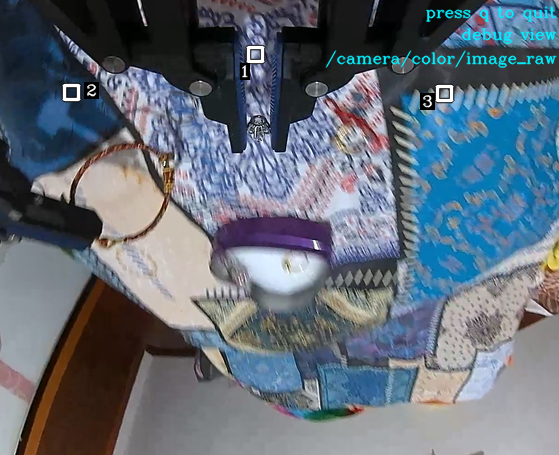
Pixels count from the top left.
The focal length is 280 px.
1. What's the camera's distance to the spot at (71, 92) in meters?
0.130
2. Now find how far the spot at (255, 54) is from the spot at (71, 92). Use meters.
0.123
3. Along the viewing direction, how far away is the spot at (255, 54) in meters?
0.139
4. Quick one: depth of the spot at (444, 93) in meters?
0.143
